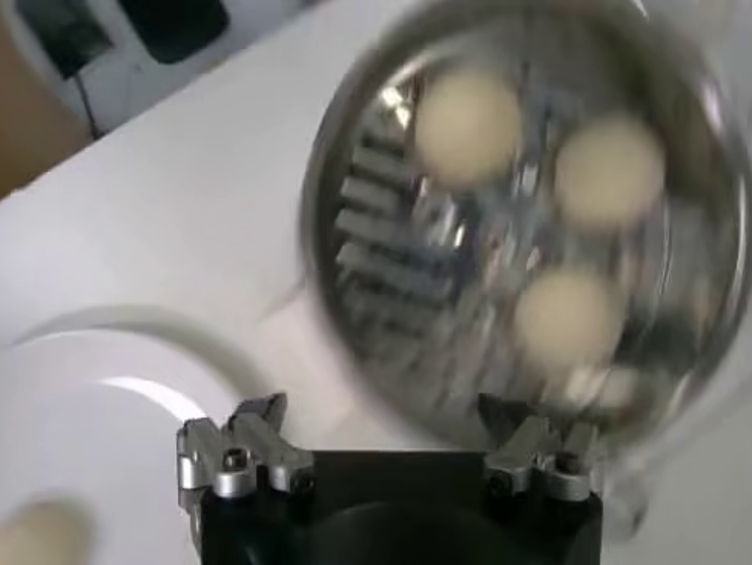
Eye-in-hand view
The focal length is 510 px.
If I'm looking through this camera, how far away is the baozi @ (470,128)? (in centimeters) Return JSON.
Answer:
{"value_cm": 34.7}
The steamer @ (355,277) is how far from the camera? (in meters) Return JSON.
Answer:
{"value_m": 0.350}
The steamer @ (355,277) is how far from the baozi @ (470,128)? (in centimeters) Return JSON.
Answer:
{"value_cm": 12.8}
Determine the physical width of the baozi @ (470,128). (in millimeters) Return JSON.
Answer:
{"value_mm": 77}
